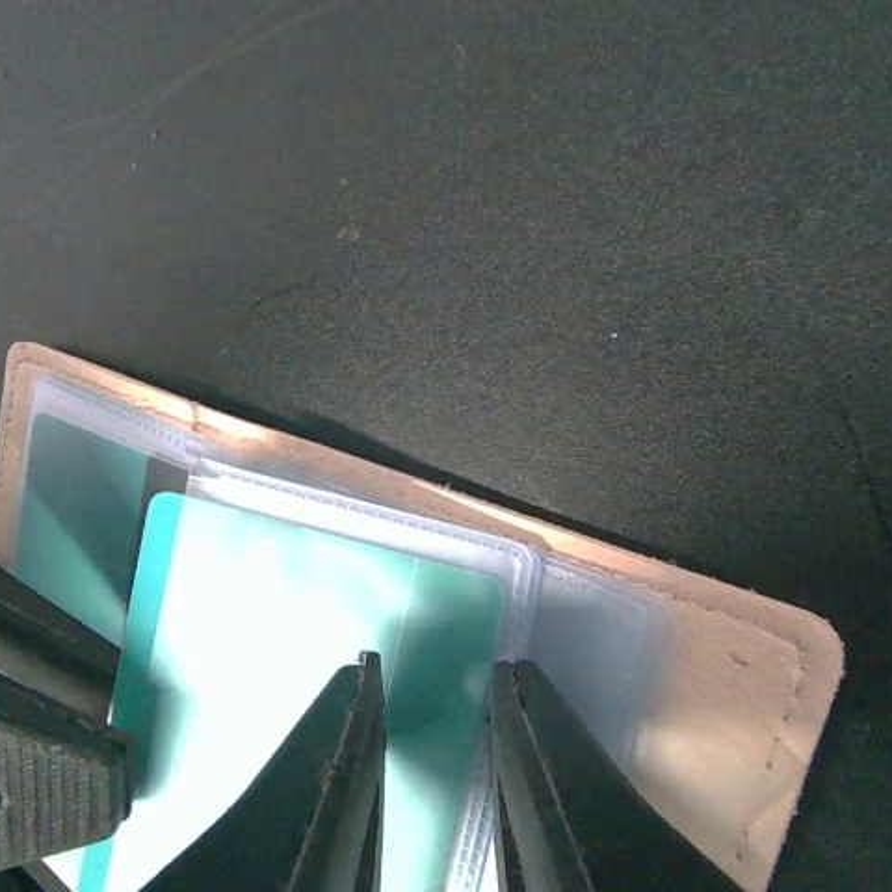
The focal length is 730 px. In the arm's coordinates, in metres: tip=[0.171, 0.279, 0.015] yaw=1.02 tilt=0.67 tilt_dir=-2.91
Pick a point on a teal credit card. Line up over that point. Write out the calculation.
Teal credit card: at (251, 604)
Going straight down, the gripper lands at: (438, 701)
Gap right in the image: about -0.028 m
Gap up in the image: about 0.011 m
Image right, in the arm's axes = (cos(yaw), sin(yaw)) = (cos(1.02), sin(1.02)) = (0.523, 0.852)
Image up, in the arm's axes = (-sin(yaw), cos(yaw)) = (-0.852, 0.523)
Move = gap right * image right + gap up * image up = -0.028 * (0.523, 0.852) + 0.011 * (-0.852, 0.523) = (-0.024, -0.018) m
Target = tip + move = (0.171, 0.279) + (-0.024, -0.018) = (0.147, 0.261) m
Length of the move = sqrt((-0.024)^2 + (-0.018)^2) = 0.030 m
Lined up before moving (within 0.02 m)? 0.030 >= 0.02, so no
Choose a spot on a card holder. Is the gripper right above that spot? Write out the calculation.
Card holder: at (710, 716)
Going straight down, the gripper lands at: (438, 701)
Gap right in the image: about 0.032 m
Gap up in the image: about 0.001 m
Image right, in the arm's axes = (cos(yaw), sin(yaw)) = (cos(1.02), sin(1.02)) = (0.523, 0.852)
Image up, in the arm's axes = (-sin(yaw), cos(yaw)) = (-0.852, 0.523)
Move = gap right * image right + gap up * image up = 0.032 * (0.523, 0.852) + 0.001 * (-0.852, 0.523) = (0.016, 0.028) m
Target = tip + move = (0.171, 0.279) + (0.016, 0.028) = (0.187, 0.307) m
Length of the move = sqrt(0.016^2 + 0.028^2) = 0.032 m
Lined up (within 0.02 m)? 0.032 >= 0.02, so no
